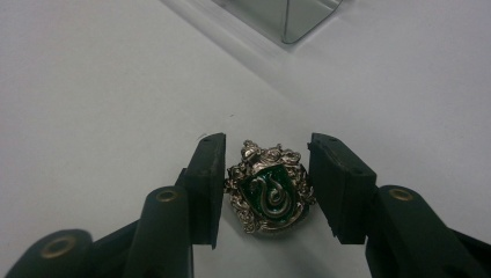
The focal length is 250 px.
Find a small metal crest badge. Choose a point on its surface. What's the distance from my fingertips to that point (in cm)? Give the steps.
Where the fingertips would meet: at (264, 158), depth ≈ 11.2 cm
Small metal crest badge: at (268, 188), depth ≈ 9.0 cm
Forward = object depth − fingertip depth = 9.0 − 11.2 = -2.2 cm
Right of the fingertips ≈ -0.1 cm
Down from the fingertips ≈ 0.9 cm
Distance = √(forward² + right² + down²) = √((-2.2)² + (-0.1)² + 0.9²) = 2.4 cm
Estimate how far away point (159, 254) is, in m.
0.05
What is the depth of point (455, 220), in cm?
10.6
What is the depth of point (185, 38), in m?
0.16
